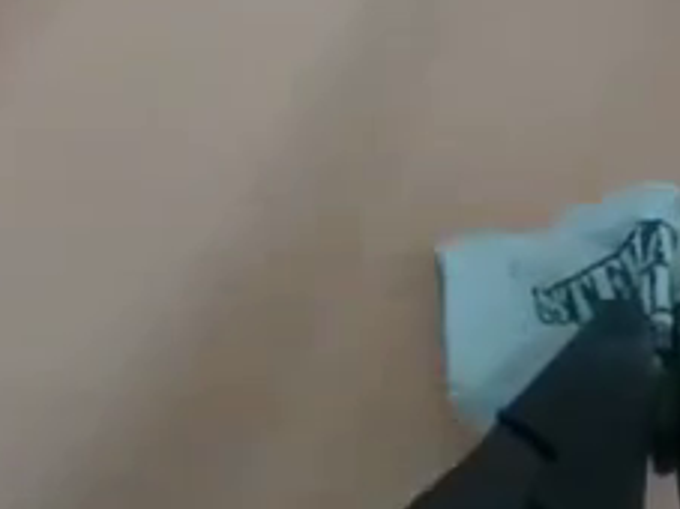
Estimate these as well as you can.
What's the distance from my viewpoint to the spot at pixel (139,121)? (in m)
0.130 m, roughly.
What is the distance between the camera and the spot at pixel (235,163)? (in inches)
Estimated at 5.1 in.
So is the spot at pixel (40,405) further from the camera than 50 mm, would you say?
yes
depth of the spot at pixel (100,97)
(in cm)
I'd say 13.1 cm.
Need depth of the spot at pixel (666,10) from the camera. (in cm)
It's 15.3 cm away.
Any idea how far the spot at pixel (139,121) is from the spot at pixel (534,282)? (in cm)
That's roughly 5.4 cm.
